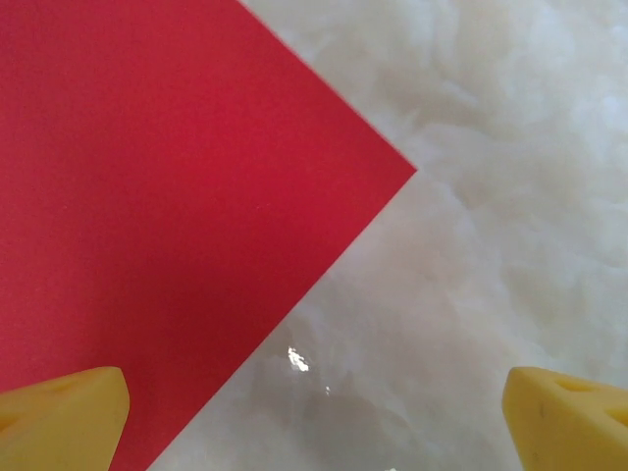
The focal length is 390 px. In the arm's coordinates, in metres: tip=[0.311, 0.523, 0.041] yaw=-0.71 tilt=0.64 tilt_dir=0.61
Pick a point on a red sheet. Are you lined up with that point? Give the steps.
Red sheet: pixel (188, 177)
Where the gripper would land if it went straight down: (301, 368)
Gap right in the picture ≈ -0.036 m
Gap up in the picture ≈ 0.059 m
Picture right, in the arm's axes = (cos(yaw), sin(yaw)) = (cos(-0.71), sin(-0.71)) = (0.758, -0.652)
Picture up, in the arm's axes = (-sin(yaw), cos(yaw)) = (0.652, 0.758)
Move = gap right × picture right + gap up × picture up = -0.036 × (0.758, -0.652) + 0.059 × (0.652, 0.758) = (0.011, 0.068) m
Target = tip + move = (0.311, 0.523) + (0.011, 0.068) = (0.322, 0.591) m
Length of the move = √(0.011² + 0.068²) = 0.069 m
Lined up (within 0.02 m)? 0.069 ≥ 0.02, so no
